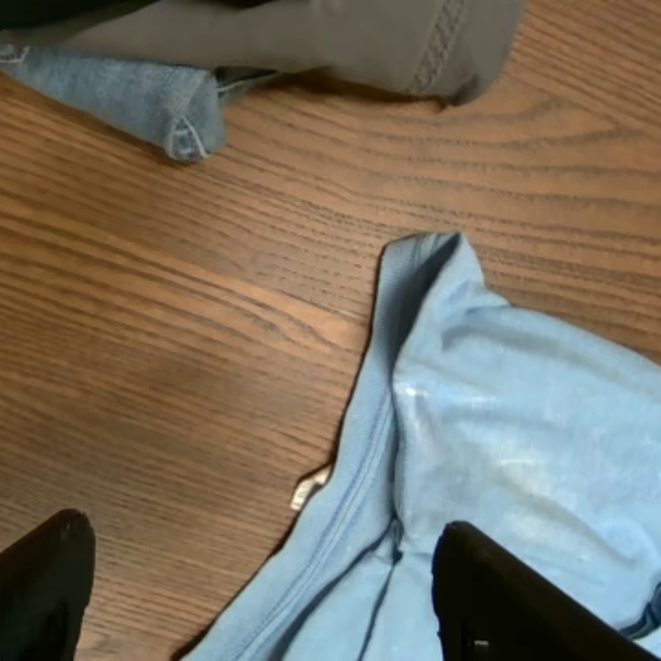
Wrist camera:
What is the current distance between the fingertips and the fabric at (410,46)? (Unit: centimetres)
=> 18.3
